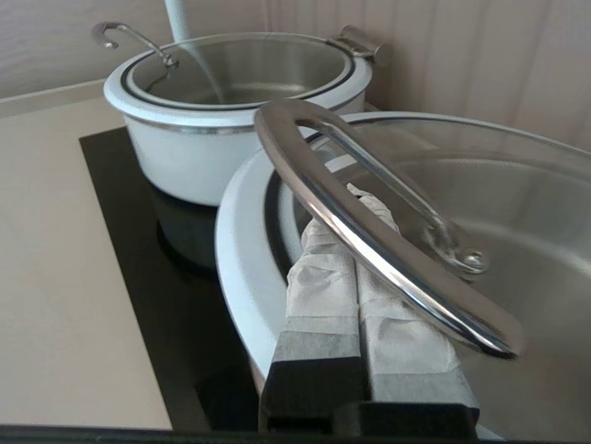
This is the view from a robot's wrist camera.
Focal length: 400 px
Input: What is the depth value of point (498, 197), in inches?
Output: 13.8 in
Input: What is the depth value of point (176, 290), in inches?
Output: 15.7 in
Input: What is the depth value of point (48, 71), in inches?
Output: 31.0 in
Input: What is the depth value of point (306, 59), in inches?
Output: 24.1 in
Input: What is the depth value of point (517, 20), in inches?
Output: 15.8 in
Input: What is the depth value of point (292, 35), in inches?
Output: 25.2 in
